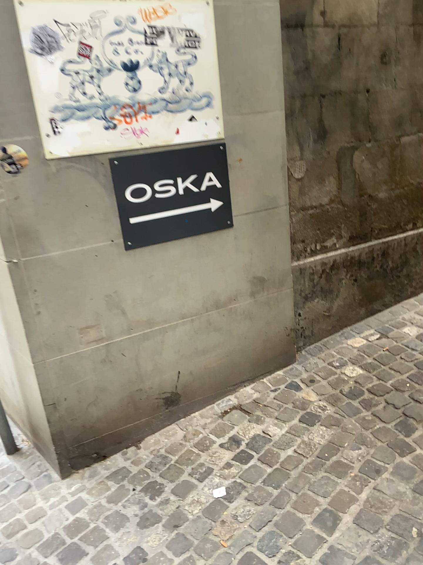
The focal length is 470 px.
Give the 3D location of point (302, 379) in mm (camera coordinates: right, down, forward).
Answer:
(497, 562, 2553)

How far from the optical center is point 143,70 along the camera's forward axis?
76.3 inches

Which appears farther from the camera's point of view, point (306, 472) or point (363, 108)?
point (363, 108)

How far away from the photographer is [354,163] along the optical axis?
8.86ft

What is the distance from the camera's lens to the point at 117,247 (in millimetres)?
2082

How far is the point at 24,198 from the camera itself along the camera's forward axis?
185 cm

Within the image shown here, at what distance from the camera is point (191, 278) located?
230cm

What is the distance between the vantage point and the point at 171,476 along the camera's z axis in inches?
81.1

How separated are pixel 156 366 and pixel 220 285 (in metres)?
0.52

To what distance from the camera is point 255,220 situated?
2.38 m

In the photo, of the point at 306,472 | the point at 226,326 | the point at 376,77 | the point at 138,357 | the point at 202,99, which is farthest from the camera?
the point at 376,77

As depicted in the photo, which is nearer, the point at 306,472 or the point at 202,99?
the point at 306,472

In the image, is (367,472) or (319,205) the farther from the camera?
(319,205)

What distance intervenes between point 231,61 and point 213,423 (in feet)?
5.65

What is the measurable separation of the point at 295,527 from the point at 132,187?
4.90 feet

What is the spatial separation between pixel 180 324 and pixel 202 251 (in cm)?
38

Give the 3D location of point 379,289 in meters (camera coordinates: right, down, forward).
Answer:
(1.08, 0.08, 3.01)

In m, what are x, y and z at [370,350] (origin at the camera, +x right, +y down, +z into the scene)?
(0.91, 0.43, 2.68)

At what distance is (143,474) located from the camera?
2.11 metres

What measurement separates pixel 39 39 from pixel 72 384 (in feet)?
4.67

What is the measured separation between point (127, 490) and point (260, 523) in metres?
0.62

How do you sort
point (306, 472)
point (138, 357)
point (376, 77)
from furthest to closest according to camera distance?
point (376, 77) > point (138, 357) > point (306, 472)

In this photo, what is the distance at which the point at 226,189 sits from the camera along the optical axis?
226cm
